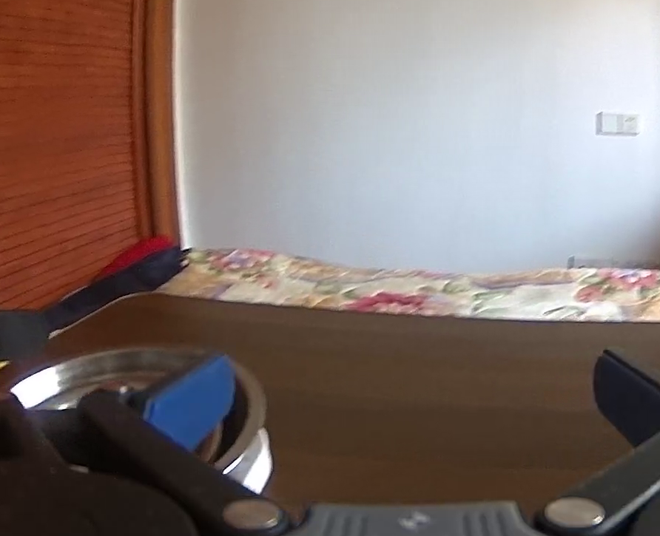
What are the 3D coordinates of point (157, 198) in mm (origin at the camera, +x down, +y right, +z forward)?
(-189, -498, 1506)

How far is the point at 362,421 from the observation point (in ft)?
1.287

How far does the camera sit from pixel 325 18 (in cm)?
213.1

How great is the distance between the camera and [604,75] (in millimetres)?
1848

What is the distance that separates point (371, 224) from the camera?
2.308 m

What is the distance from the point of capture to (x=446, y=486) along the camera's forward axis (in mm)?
314

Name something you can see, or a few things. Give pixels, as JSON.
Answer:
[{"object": "stacked bowls", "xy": [243, 450]}]

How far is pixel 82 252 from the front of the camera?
4.127 ft

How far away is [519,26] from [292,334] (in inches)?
72.80

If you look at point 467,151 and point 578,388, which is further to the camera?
point 467,151

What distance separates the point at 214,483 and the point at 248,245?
2477 millimetres

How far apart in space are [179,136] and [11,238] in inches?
61.37

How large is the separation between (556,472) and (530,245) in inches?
76.55

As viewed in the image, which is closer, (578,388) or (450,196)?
(578,388)

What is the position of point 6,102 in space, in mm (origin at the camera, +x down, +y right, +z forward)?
(-322, -692, 964)

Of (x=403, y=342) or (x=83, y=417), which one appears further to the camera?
(x=403, y=342)

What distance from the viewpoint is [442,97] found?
2.076m

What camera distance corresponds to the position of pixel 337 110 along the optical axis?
222.0 centimetres
